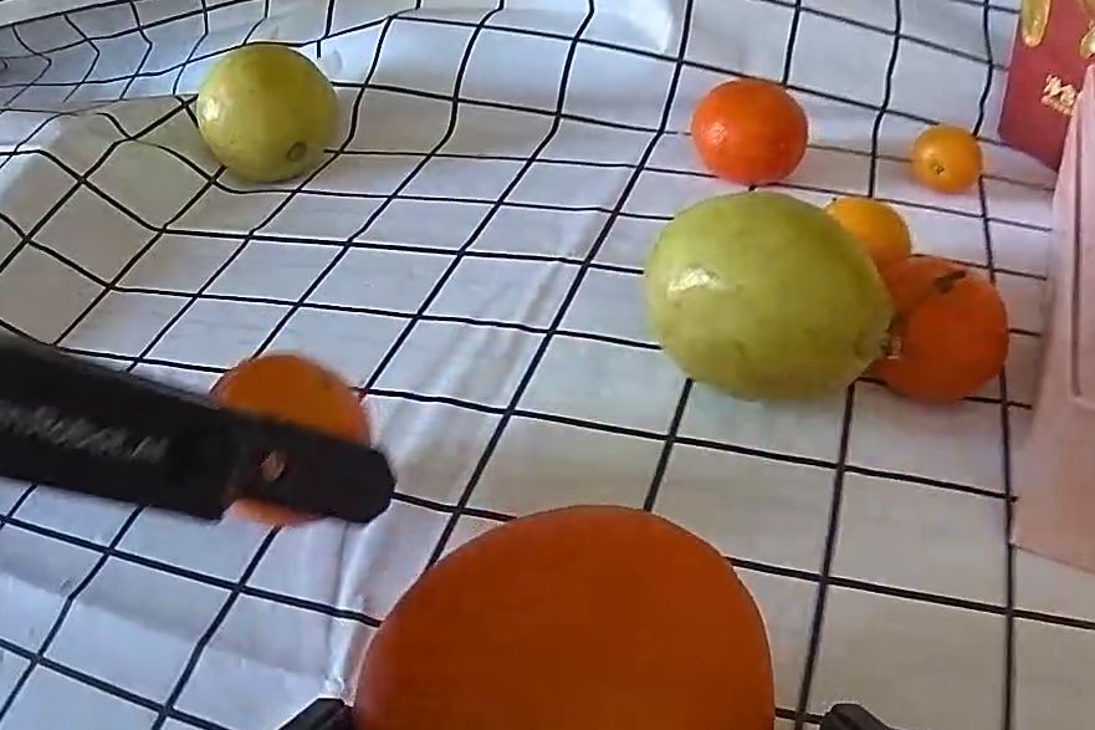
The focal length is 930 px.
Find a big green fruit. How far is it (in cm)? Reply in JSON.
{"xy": [766, 297], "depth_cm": 22.5}
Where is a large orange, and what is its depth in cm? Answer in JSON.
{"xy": [566, 706], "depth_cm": 10.9}
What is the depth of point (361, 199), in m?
0.371
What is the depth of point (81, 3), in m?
0.368
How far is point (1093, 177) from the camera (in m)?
0.233
